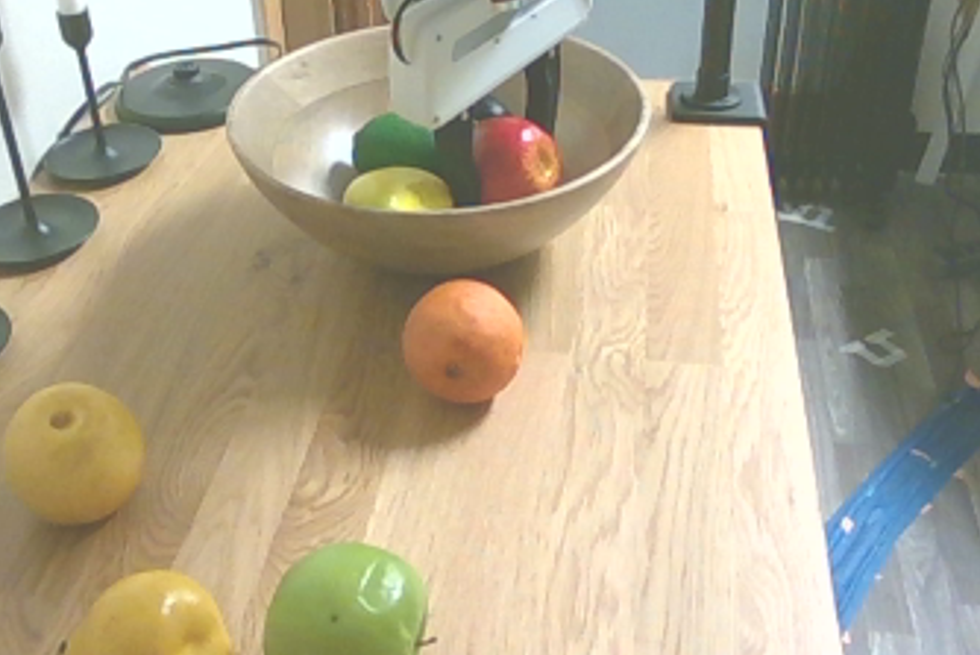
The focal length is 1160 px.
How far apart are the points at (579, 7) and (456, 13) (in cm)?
14.9
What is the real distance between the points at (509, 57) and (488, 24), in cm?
3.5
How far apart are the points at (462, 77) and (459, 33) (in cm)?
3.0
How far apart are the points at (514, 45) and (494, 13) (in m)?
0.04
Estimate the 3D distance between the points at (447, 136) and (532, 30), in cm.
9.6
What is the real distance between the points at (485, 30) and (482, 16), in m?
0.01
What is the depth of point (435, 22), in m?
0.73
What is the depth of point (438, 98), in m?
0.76
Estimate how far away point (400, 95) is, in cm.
76.7
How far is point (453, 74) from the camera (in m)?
0.76
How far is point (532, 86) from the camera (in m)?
0.88
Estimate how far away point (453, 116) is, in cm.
79.4
